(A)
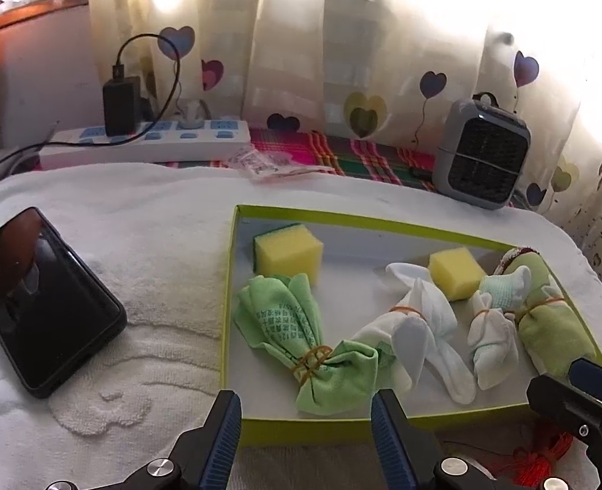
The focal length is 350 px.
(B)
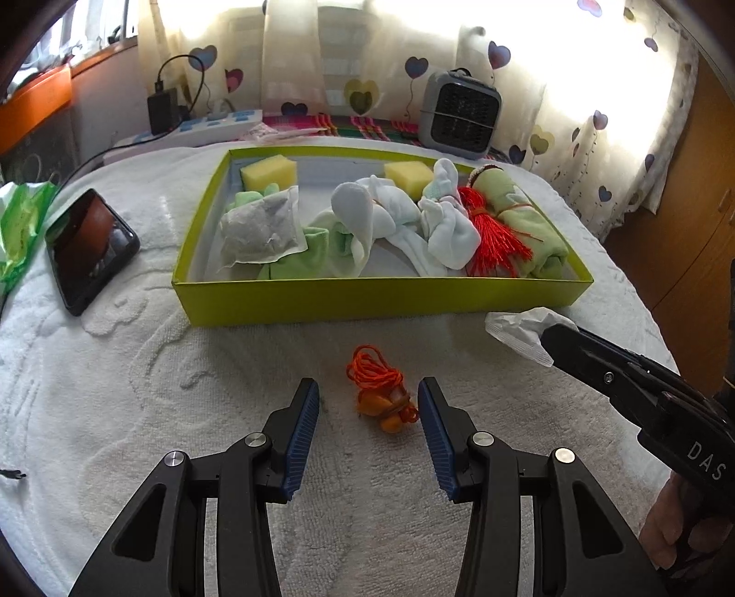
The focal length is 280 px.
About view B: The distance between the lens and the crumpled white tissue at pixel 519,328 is 5 in.
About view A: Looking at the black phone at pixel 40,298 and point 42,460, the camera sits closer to point 42,460.
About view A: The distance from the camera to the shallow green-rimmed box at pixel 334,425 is 5 in.
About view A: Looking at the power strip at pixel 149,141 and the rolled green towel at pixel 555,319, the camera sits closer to the rolled green towel.
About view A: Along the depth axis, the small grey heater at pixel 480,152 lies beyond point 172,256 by 6 in.
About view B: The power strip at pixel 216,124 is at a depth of 11 in.
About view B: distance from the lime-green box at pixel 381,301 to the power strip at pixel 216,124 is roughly 14 in
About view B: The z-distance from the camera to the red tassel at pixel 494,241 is 7 in.
